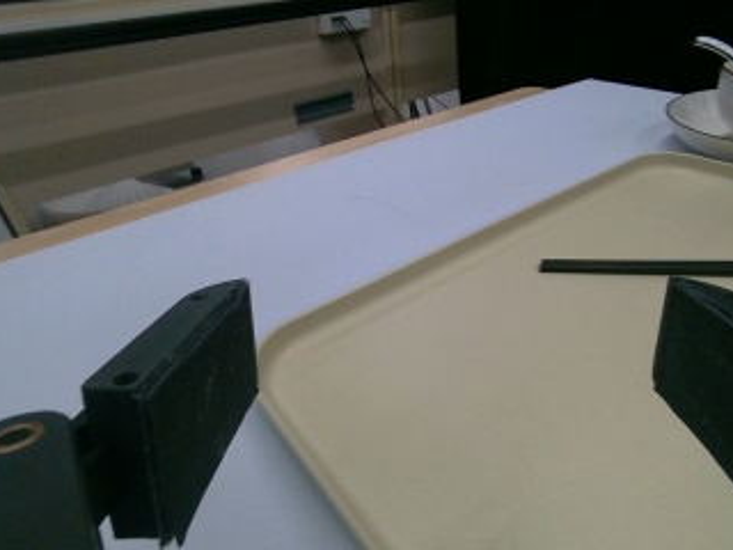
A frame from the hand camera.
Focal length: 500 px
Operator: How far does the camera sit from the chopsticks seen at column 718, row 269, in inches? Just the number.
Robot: 10
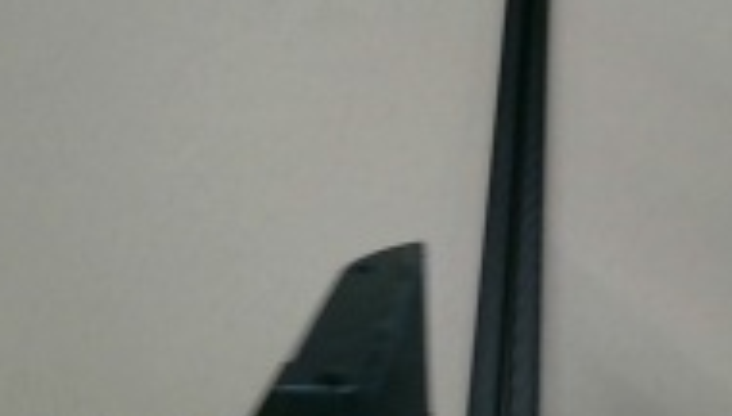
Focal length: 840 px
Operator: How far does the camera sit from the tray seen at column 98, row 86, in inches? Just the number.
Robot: 8
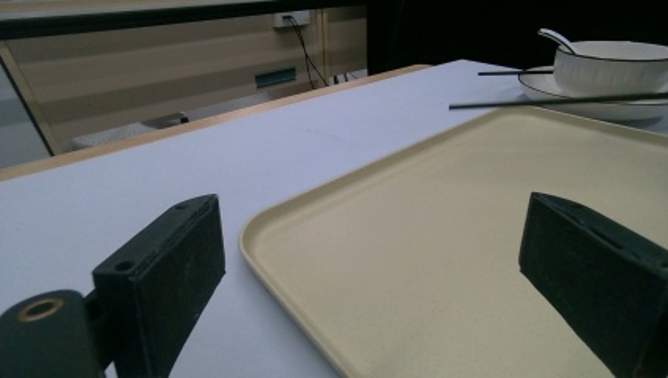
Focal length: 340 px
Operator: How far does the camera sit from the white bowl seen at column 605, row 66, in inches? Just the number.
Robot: 14
